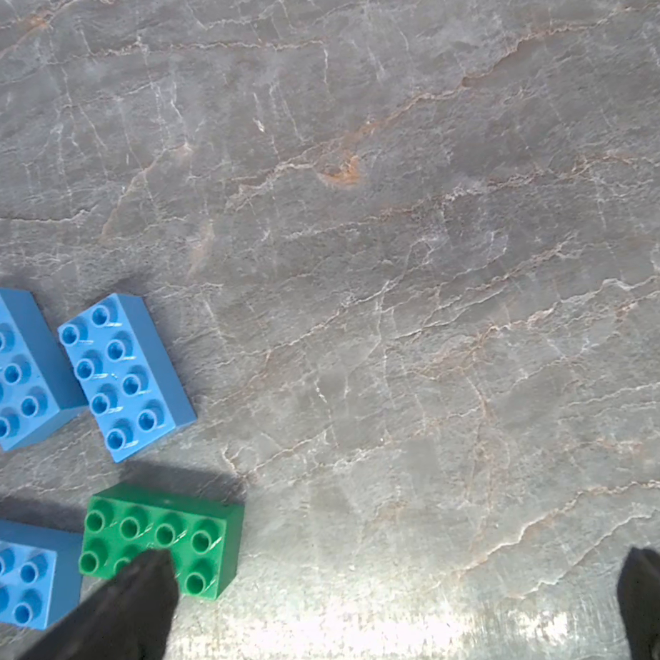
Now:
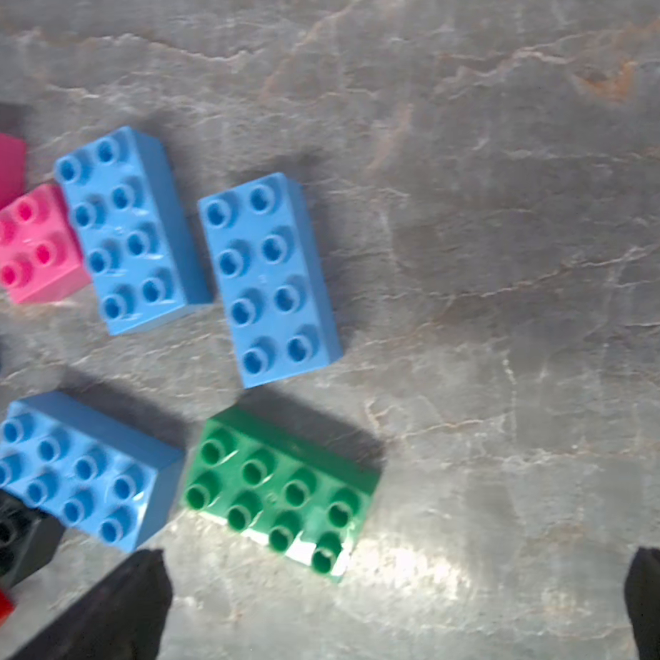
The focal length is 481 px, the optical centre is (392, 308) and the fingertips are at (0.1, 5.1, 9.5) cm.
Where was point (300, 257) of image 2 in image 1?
[139, 351]
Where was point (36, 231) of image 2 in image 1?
out of view
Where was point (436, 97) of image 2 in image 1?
[228, 210]
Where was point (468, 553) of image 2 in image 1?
[323, 548]
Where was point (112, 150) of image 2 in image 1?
out of view
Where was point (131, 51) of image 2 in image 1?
out of view
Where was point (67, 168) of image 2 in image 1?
out of view
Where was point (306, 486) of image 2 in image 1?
[173, 527]
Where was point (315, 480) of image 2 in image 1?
[181, 520]
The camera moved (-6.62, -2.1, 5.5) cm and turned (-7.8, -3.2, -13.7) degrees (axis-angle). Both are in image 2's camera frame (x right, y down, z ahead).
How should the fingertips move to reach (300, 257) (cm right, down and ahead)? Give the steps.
Match in image 1: (139, 351)
Lens distortion: small
Corrected for the turn = (139, 351) rotated by (7.8, 3.2, 13.7) degrees = (176, 229)
Disparity in x = 176 - 300 = -124 px
Pixels from centre = 176 - 392 = -216 px
Depth = (focal length * move right - pixels from centre * move ahead) / disparity = (481 * (-6.62) - (-216) * 5.5) / (-124) = (-3184.22 - (-1188)) / (-124) = -1996.22 / (-124) = 16.1 cm
Right of the camera = (x - centre x) * depth / focal length = (300 - 392) * 16.1 / 481 = -3.1 cm
Down from the camera = (y - centre y) * depth / focal length = (257 - 308) * 16.1 / 481 = -1.7 cm
From the fingertips = (right, down, depth) - fingertips = (-3.1, -1.7, 16.1) - (0.1, 5.1, 9.5) = (-3.2, -6.8, 6.6) cm
Would the fingertips close on that exact spot? no
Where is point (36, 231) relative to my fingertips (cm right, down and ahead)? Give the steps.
Match in image 1: out of view, so can't triangulate
Depth: about 17.7 cm
Right of the camera: about -13.1 cm
Down from the camera: about -2.6 cm
From the fingertips = (right, down, depth) - fingertips = (-13.1, -2.6, 17.7) - (0.1, 5.1, 9.5) = (-13.2, -7.7, 8.2) cm
Would the fingertips close on that exact spot? no
